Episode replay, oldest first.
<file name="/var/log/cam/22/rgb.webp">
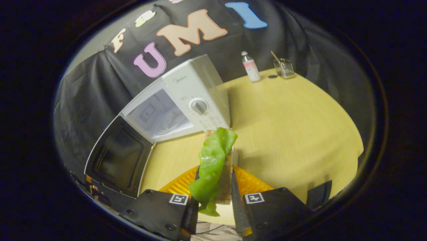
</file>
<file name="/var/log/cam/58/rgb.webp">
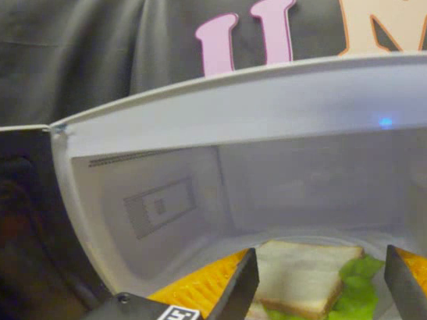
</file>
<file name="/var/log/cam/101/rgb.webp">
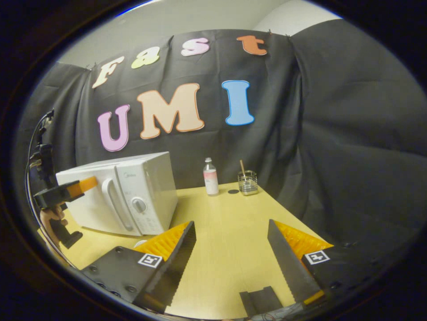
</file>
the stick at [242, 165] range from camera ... 0.717 metres
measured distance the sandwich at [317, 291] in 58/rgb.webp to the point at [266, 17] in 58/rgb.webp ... 0.619 metres
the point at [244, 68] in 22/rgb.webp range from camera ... 0.558 metres
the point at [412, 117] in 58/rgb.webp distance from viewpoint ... 0.064 metres
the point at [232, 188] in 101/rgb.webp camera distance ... 0.746 metres
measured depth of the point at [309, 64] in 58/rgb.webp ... 0.079 metres
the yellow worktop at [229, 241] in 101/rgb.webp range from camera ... 0.315 metres
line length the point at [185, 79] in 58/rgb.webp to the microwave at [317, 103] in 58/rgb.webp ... 0.641 metres
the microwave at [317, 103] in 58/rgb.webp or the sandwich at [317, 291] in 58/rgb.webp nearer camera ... The microwave
